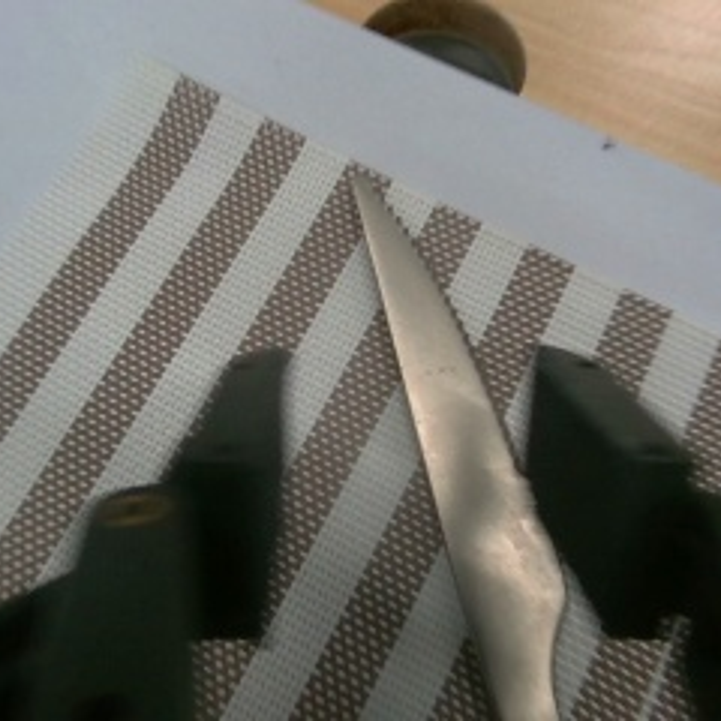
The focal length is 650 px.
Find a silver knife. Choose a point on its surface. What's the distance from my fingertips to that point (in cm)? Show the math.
Where the fingertips would meet: pixel (398, 410), depth: about 11.2 cm
Silver knife: pixel (509, 581), depth: about 9.8 cm
Ahead = object depth - fingertip depth = 9.8 - 11.2 = -1.4 cm
Right of the fingertips: about 1.6 cm
Down from the fingertips: about 2.5 cm
Total distance = sqrt(ahead^2 + right^2 + down^2) = sqrt((-1.4)^2 + 1.6^2 + 2.5^2) = 3.3 cm
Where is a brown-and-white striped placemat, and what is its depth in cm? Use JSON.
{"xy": [181, 262], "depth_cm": 14.7}
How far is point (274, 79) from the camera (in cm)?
15.9
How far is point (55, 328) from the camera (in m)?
0.14
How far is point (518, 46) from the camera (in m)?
0.18
